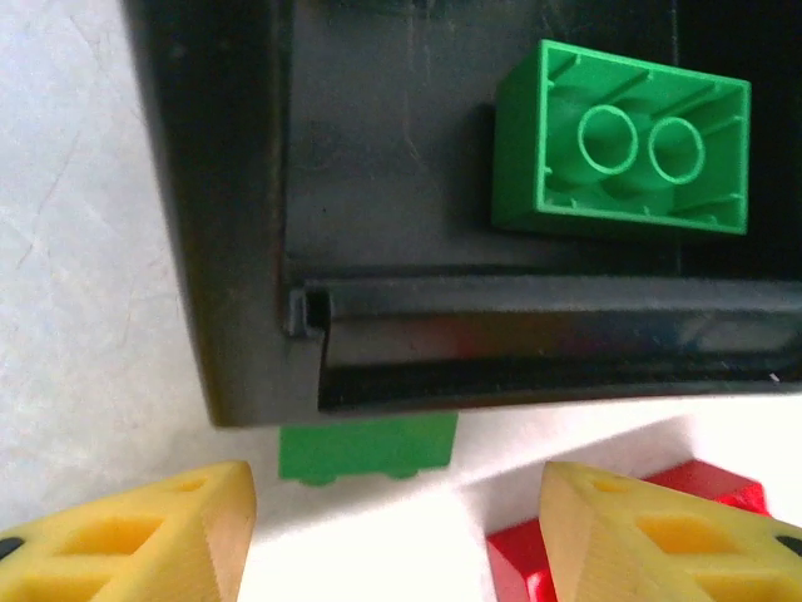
To slide the green brick located at column 617, row 147 toward the centre of the photo, which side of it should you push on, left or right?
=> right
Rejecting the object shown lower in the frame, which of the red lego located at column 516, row 551 or the green brick located at column 617, row 147 would be chosen?
=> the green brick
